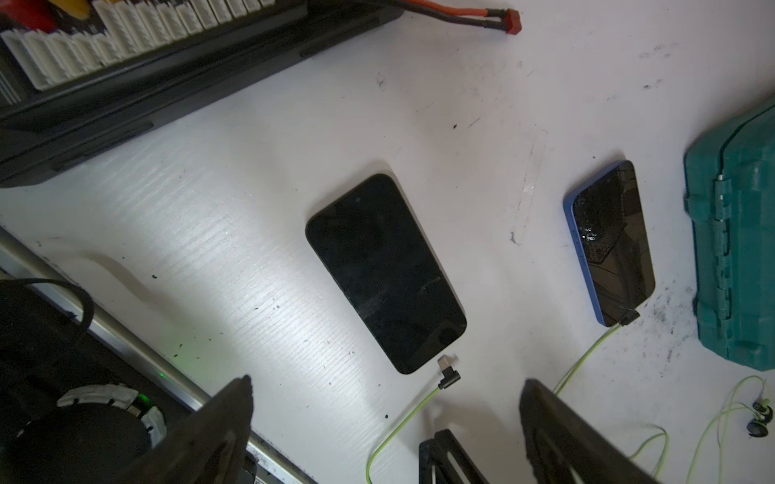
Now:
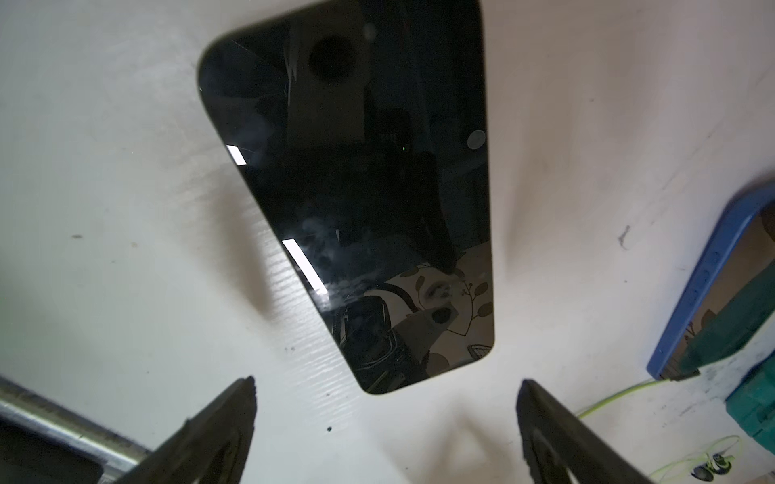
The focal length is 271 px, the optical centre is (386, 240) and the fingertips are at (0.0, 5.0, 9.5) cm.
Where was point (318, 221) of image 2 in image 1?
[353, 271]
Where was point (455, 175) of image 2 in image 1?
[403, 232]
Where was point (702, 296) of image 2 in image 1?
[585, 257]
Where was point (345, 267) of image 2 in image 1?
[370, 291]
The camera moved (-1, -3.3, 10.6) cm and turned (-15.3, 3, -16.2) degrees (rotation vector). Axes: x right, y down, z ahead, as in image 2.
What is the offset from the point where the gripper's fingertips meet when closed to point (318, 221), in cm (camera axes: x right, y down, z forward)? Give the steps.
In image 1: (353, 271)
Lens distortion: small, but non-square pixels can throw off triangulation
Depth by eye ≈ 9.3 cm
Right of the camera = (x − centre x) × depth ÷ focal length = (318 − 386) × 9.3 ÷ 271 = -2.3 cm
Down from the camera = (y − centre y) × depth ÷ focal length = (221 − 240) × 9.3 ÷ 271 = -0.7 cm
Offset = (right, down, depth) − fingertips = (-2.3, -0.7, 9.3) − (0.0, 5.0, 9.5) = (-2.3, -5.7, -0.2) cm
Would closing now pinch that exact spot? no
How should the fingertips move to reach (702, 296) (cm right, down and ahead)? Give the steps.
In image 1: (585, 257)
Lens distortion: small
Corrected for the turn = (585, 257) rotated by (15.3, -3, 16.2) degrees = (561, 237)
Parallax in x = 561 − 702 = -141 px
Pixels from centre = 561 − 386 = 175 px
Depth = (focal length × move right − pixels from centre × move ahead) ÷ parallax = (271 × (-1) − 175 × 10.6) ÷ (-141) = (-271 − 1855) ÷ (-141) = -2126 ÷ (-141) = 15.1 cm
Right of the camera ≈ 17.7 cm
Down from the camera ≈ 2.9 cm
Offset = (right, down, depth) − fingertips = (17.7, 2.9, 15.1) − (0.0, 5.0, 9.5) = (17.7, -2.1, 5.6) cm
Would closing now pinch that exact spot? no
